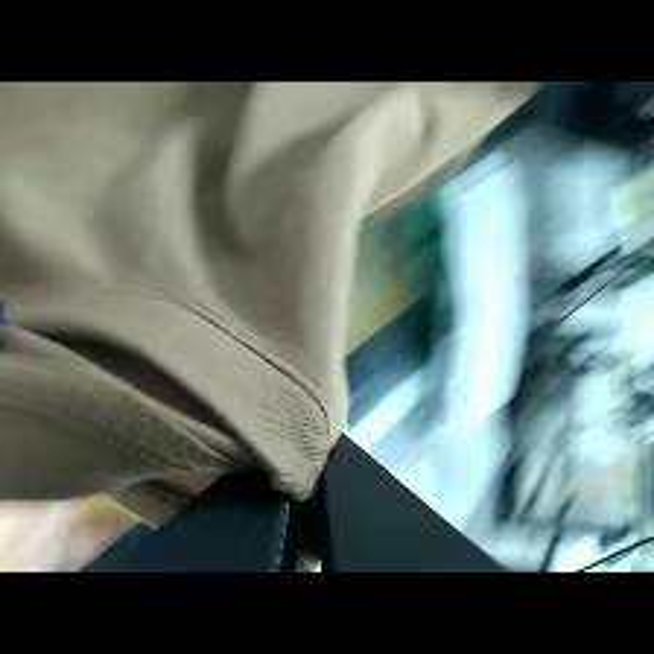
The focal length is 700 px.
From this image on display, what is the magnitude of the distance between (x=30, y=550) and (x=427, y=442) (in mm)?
615

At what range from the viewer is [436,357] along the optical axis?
91.8cm

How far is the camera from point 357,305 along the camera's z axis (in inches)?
30.84

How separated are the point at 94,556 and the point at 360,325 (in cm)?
41.3

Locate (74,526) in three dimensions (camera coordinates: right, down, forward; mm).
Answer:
(-147, 121, 446)

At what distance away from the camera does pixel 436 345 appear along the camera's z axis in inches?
36.02

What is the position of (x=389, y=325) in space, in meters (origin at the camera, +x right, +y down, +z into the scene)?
(0.102, -0.015, 0.846)

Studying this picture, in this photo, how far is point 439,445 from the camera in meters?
0.98

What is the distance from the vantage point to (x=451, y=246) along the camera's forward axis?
0.88m

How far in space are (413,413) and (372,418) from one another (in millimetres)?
114

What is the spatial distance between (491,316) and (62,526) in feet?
2.09

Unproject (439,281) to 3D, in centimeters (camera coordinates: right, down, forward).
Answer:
(17.2, -7.2, 89.6)

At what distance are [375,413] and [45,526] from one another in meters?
0.45

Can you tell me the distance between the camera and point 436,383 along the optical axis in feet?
3.03

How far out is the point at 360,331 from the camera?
2.588 feet

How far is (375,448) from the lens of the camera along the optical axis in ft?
2.65

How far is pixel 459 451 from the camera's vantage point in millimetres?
1043
